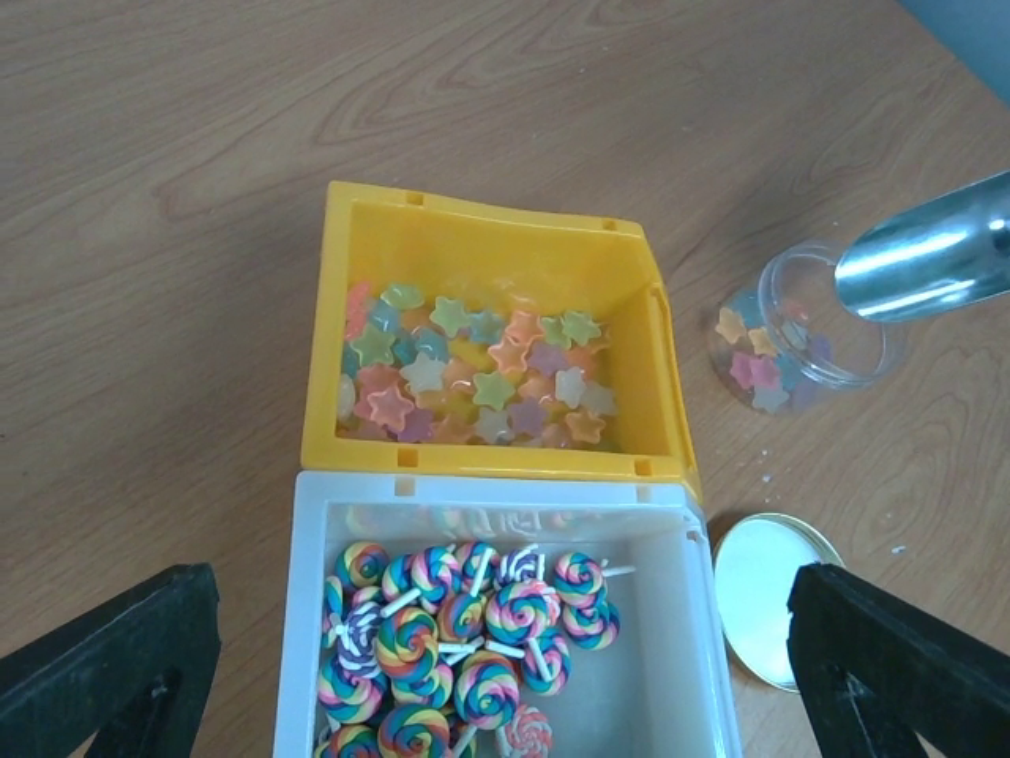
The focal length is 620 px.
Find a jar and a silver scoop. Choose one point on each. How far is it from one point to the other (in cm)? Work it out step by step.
Jar: pixel (786, 346), depth ≈ 32.1 cm
Silver scoop: pixel (935, 259), depth ≈ 29.6 cm
Offset in the image plane ≈ 7.4 cm
Depth offset = 32.1 − 29.6 = 2.5 cm
Distance = √(offset in the image plane² + depth offset²) = √(7.4² + 2.5²) = 7.8 cm
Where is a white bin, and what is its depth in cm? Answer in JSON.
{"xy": [647, 695], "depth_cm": 27.4}
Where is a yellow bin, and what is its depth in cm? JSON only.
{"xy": [499, 259], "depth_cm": 28.8}
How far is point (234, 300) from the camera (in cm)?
29.8
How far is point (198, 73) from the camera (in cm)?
34.4
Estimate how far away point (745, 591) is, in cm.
31.0
